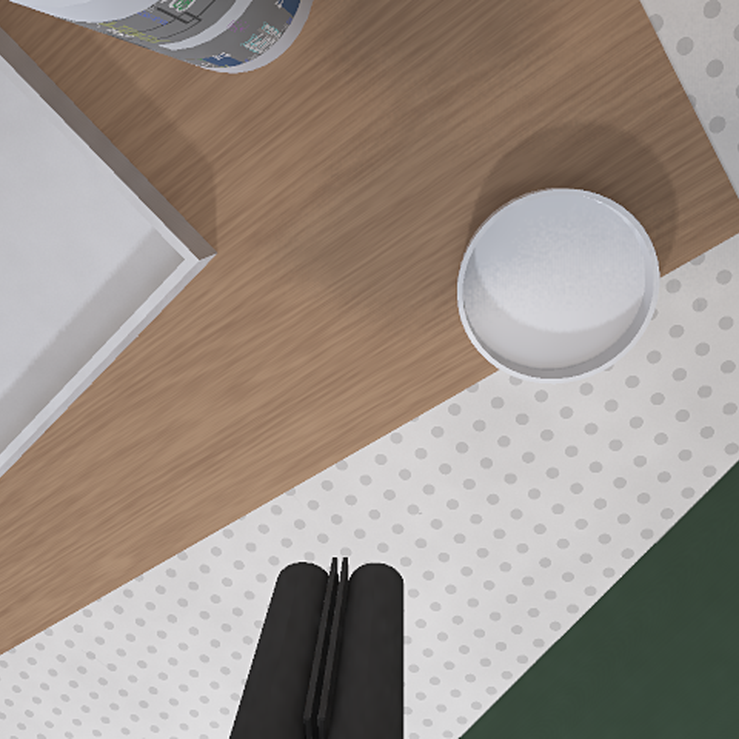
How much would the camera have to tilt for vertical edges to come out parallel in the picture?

69°

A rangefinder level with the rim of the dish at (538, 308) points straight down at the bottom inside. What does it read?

1 centimeter

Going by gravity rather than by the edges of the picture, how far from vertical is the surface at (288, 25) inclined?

0°

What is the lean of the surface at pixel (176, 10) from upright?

0°

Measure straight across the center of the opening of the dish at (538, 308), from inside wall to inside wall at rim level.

7 centimeters

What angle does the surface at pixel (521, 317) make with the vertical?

90°

